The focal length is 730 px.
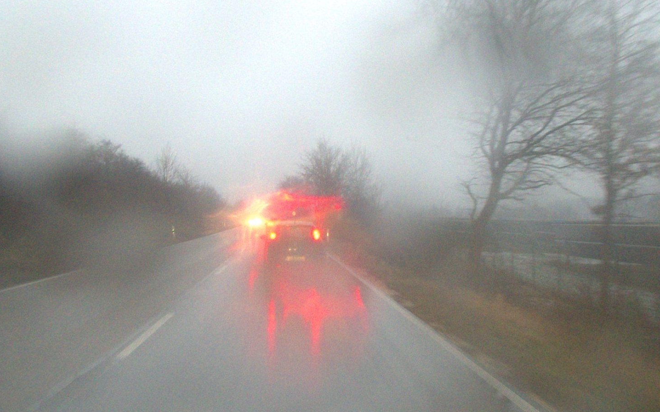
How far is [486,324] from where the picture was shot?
1055 cm

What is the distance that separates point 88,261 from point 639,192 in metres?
16.6

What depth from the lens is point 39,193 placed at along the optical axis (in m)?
28.8

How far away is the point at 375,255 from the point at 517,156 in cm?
1571

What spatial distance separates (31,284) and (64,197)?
64.5 feet

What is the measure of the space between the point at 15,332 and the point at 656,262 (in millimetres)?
11233

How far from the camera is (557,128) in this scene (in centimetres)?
2768

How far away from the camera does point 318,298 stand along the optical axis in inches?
726

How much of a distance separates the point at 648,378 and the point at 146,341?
572cm

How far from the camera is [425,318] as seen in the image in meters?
11.8

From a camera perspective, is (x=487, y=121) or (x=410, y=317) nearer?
(x=410, y=317)

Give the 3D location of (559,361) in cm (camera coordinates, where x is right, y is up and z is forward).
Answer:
(259, -168, 835)

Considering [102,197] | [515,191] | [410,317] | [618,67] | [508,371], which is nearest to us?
[508,371]

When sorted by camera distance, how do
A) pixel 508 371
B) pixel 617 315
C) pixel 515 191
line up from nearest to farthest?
pixel 508 371 < pixel 617 315 < pixel 515 191

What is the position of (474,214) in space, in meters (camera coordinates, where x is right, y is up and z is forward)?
(5.50, -0.31, 28.26)

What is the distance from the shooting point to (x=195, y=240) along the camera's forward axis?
1771 inches

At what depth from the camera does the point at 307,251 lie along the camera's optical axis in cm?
1853

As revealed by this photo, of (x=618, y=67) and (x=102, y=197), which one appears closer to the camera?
(x=618, y=67)

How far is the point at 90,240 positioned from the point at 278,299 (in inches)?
729

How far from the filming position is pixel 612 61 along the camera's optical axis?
18185 millimetres

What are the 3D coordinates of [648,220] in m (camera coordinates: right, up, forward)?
(6.14, -0.27, 14.43)

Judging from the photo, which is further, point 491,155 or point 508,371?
point 491,155

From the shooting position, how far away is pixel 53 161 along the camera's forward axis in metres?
33.9
